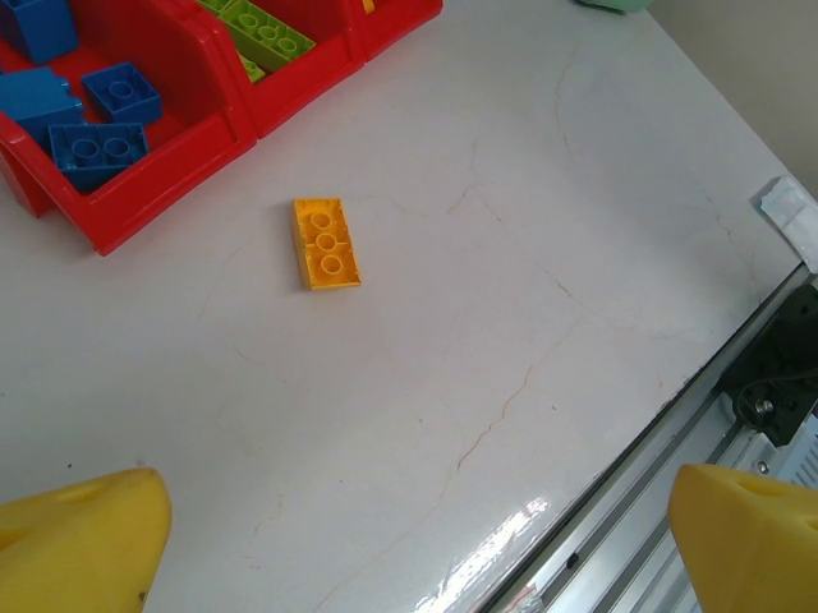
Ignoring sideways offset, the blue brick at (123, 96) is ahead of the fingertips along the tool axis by 10.4 inches.
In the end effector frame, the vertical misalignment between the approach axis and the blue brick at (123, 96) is 2.2 inches up.
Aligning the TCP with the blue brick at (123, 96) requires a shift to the left.
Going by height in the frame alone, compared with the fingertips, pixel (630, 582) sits lower.
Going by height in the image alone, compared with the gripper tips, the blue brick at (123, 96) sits higher.
